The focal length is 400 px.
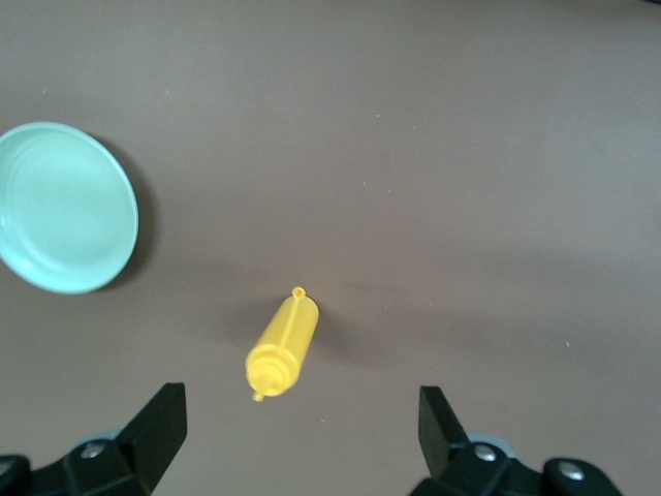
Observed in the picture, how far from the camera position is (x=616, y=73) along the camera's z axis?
39.8 cm

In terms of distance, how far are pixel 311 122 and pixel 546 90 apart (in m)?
0.247

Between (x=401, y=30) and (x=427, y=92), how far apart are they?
0.221 ft

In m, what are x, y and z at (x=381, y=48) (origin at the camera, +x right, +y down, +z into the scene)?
(0.051, -0.210, 0.414)

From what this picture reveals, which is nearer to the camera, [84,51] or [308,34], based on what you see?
[308,34]

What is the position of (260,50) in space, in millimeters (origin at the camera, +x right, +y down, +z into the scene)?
(-77, -214, 426)

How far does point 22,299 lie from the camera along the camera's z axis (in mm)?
526

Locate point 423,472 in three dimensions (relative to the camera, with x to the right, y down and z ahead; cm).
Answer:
(12.0, 29.4, 52.3)

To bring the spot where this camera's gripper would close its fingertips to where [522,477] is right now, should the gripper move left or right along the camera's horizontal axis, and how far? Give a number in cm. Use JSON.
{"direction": "right", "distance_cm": 5.9}

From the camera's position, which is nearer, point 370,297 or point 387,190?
point 387,190

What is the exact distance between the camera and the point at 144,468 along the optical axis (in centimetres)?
11.6

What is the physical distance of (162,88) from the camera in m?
0.446

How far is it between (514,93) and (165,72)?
0.378 metres

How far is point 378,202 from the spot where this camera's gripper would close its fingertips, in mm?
314

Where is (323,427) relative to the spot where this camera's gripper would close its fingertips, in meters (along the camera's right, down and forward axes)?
(-0.001, 0.173, 0.359)

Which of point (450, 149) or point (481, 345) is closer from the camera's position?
point (450, 149)

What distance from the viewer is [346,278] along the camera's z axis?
47.3 centimetres

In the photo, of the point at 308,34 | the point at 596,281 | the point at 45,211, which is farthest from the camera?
the point at 45,211

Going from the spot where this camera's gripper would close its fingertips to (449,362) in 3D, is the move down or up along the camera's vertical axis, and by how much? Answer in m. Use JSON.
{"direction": "down", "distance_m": 0.077}

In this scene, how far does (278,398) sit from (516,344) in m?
0.304

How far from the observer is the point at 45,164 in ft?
1.547

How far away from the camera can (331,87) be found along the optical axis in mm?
428

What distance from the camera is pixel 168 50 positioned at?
0.436m

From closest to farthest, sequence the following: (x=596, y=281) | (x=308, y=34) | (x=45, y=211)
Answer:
(x=308, y=34)
(x=596, y=281)
(x=45, y=211)

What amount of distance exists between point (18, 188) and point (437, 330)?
0.536m

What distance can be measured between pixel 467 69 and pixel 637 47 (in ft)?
0.535

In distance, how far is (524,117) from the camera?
415 mm
